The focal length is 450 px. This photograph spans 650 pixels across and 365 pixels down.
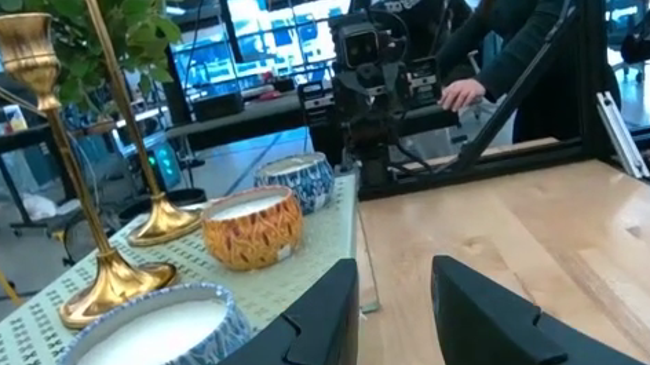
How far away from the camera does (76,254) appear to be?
2481 mm

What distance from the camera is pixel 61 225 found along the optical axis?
402.9 centimetres

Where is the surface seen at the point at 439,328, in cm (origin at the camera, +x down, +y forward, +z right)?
(3.2, 9.6, 2.5)

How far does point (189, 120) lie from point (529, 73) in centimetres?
81.5

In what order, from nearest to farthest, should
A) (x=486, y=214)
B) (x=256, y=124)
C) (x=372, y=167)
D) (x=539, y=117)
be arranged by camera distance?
(x=486, y=214), (x=372, y=167), (x=539, y=117), (x=256, y=124)

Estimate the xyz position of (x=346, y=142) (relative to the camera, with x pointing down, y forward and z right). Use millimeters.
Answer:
(-66, 748, 37)

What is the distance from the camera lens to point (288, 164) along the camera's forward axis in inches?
13.94

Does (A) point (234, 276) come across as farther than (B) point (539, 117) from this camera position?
No

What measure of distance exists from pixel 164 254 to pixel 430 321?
23.5 centimetres

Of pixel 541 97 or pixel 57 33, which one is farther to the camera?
pixel 541 97

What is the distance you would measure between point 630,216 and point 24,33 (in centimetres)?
57.5

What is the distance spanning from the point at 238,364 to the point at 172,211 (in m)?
0.330

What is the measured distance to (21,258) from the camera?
3.638 meters

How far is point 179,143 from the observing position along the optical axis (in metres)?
1.139

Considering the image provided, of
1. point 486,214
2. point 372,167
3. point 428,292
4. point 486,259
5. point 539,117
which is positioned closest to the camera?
point 428,292

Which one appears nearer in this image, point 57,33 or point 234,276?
point 234,276

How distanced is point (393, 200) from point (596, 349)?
0.664 metres

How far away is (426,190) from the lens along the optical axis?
28.69 inches

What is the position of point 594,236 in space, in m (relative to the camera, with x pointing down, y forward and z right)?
(0.059, 0.470, 0.296)

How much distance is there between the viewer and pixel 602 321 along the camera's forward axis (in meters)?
0.342

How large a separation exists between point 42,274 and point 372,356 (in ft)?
11.511

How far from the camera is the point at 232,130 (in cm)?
110.4

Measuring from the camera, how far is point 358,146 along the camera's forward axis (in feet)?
2.441
